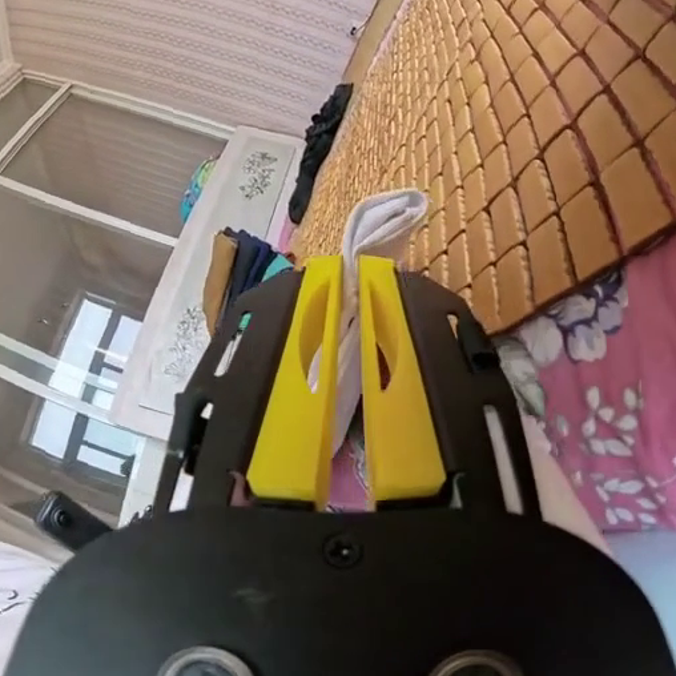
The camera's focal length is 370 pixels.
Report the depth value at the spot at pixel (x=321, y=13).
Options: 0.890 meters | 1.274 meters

1.274 meters

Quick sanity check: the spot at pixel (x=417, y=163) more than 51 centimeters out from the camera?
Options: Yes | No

No

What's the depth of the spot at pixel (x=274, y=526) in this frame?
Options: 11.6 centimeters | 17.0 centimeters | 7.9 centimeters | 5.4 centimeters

5.4 centimeters

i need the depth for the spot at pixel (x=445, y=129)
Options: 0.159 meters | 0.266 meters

0.266 meters

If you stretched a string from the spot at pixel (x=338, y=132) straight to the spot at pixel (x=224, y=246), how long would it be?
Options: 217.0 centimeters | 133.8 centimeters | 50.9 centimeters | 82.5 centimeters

50.9 centimeters

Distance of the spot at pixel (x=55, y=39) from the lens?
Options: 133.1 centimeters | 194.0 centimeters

133.1 centimeters

